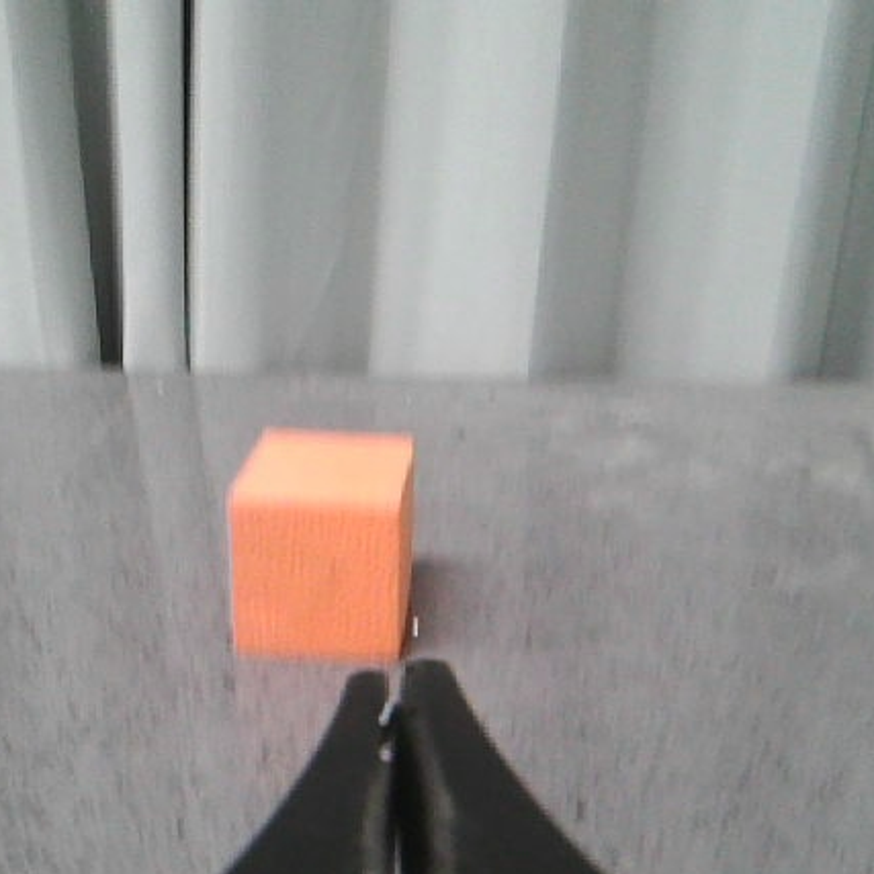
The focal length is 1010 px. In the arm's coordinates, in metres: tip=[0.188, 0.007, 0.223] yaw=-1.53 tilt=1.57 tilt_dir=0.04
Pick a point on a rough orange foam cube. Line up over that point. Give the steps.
Rough orange foam cube: at (322, 500)
Spot straight below the gripper: below the picture
Gap right in the picture ≈ -0.030 m
Gap up in the picture ≈ 0.216 m
Picture right, in the arm's axes = (cos(yaw), sin(yaw)) = (cos(-1.53), sin(-1.53)) = (0.041, -0.999)
Picture up, in the arm's axes = (-sin(yaw), cos(yaw)) = (0.999, 0.041)
Move = gap right × picture right + gap up × picture up = -0.030 × (0.041, -0.999) + 0.216 × (0.999, 0.041) = (0.215, 0.039) m
Goal = tip + move = (0.188, 0.007) + (0.215, 0.039) = (0.403, 0.046) m
Distance to move = √(0.215² + 0.039²) = 0.219 m
Lined up before moving (within 0.02 m)? 0.219 ≥ 0.02, so no
